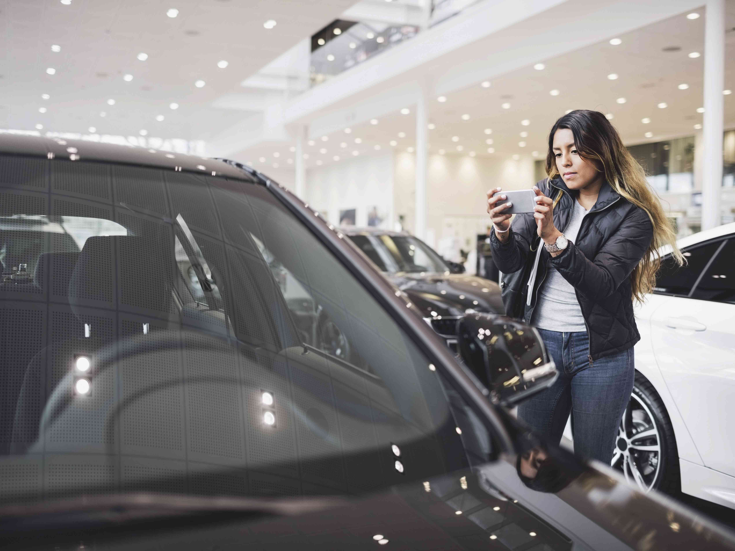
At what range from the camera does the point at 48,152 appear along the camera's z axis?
1.25 metres

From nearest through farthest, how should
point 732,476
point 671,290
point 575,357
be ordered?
point 575,357 < point 732,476 < point 671,290

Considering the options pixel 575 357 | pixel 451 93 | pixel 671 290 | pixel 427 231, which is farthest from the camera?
pixel 427 231

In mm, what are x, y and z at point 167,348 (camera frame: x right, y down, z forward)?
(-346, 127, 1078)

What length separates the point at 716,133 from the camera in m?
8.20

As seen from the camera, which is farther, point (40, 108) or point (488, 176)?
point (488, 176)

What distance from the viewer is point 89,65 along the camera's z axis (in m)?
14.3

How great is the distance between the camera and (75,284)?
3.56ft

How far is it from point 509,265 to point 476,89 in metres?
11.7

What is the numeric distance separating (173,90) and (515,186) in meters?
12.5

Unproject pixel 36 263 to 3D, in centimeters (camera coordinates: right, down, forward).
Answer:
(-59, -2, 110)

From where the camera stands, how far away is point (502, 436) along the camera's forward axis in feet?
3.44

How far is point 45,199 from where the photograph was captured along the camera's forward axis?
45.1 inches

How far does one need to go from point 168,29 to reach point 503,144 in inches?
463

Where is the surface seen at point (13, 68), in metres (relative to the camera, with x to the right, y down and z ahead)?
(-8.34, -4.86, 14.64)

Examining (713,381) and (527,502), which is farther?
(713,381)

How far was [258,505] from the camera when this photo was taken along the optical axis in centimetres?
88

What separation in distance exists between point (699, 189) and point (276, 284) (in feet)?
62.5

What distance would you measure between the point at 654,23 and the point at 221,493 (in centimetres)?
1001

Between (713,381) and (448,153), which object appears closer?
(713,381)

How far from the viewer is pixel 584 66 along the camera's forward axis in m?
11.3

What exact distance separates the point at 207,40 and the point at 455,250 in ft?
24.1

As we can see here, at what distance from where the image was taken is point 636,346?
285 cm
